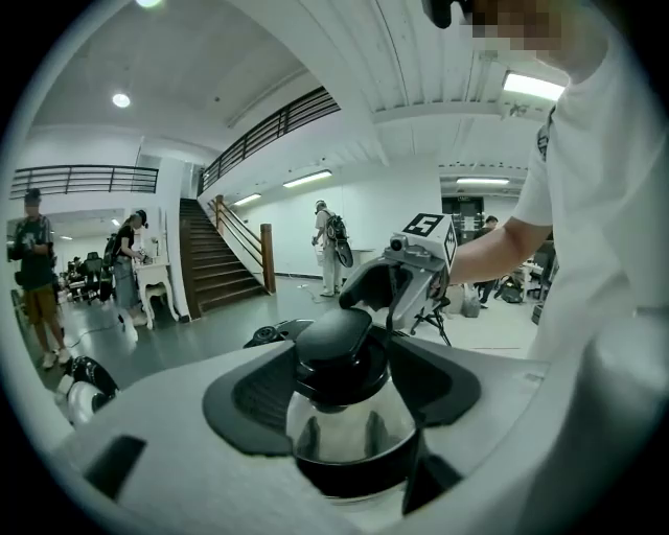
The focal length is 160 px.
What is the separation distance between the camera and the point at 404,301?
164mm

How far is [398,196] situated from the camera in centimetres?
278.6

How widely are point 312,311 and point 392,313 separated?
7.040ft

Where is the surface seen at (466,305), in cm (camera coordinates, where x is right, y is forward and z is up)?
(200.3, 203.6, -63.2)

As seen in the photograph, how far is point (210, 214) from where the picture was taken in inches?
155.19

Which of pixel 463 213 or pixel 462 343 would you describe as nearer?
pixel 462 343

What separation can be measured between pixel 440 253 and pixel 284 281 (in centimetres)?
376.9

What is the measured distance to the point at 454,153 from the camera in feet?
7.311

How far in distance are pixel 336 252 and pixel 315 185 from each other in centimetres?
205.2

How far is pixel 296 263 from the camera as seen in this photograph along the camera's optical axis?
4129 millimetres

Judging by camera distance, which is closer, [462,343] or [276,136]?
[462,343]

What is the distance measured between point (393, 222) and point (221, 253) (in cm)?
369.3

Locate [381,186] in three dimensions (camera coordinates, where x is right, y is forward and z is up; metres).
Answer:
(0.842, 2.902, 1.578)

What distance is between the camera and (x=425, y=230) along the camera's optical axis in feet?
0.701

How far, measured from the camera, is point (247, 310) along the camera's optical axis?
2.099m

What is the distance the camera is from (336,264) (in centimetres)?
265.8

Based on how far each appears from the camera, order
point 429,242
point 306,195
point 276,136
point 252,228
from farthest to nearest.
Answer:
point 252,228, point 306,195, point 276,136, point 429,242
